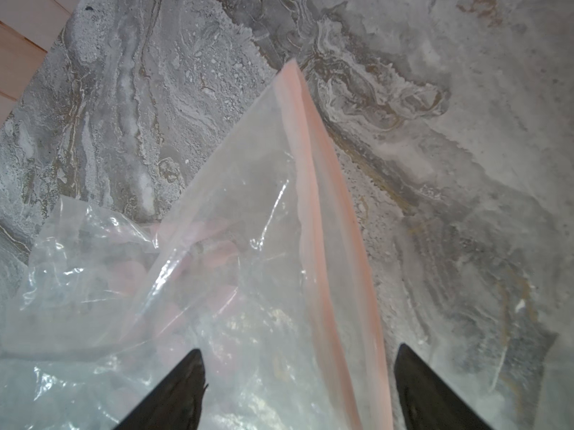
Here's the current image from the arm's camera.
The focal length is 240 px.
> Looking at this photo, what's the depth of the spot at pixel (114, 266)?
Around 19.7 centimeters.
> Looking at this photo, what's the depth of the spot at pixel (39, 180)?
Around 23.2 centimeters.
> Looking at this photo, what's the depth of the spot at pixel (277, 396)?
Around 15.1 centimeters.
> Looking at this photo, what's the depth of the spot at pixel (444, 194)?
Around 13.6 centimeters.
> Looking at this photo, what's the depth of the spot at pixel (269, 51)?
Around 17.7 centimeters.
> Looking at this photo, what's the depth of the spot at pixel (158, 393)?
Around 7.2 centimeters.
